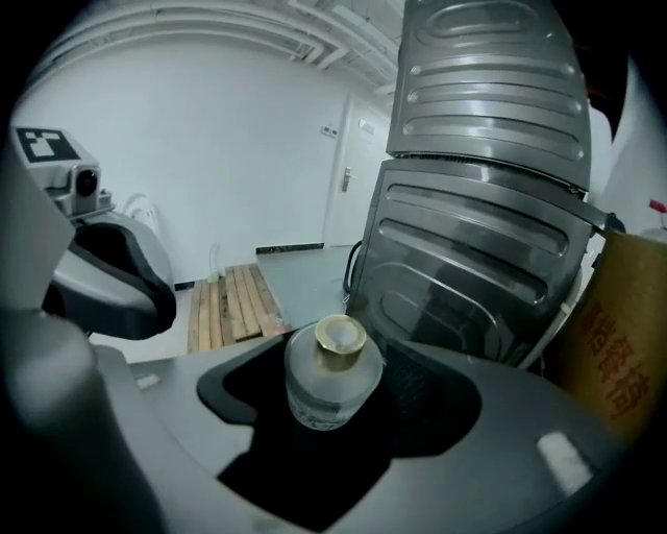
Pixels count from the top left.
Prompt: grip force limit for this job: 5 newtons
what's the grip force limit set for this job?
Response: the grip force limit is 5 newtons.

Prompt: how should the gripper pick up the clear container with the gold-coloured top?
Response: grip it gently around the body and keep it upright so it doesn't slip or tip.

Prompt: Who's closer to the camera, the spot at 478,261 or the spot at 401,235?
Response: the spot at 478,261

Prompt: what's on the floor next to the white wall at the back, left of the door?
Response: some wooden slats

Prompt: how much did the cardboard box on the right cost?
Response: i can't tell the price of the box from a photo.

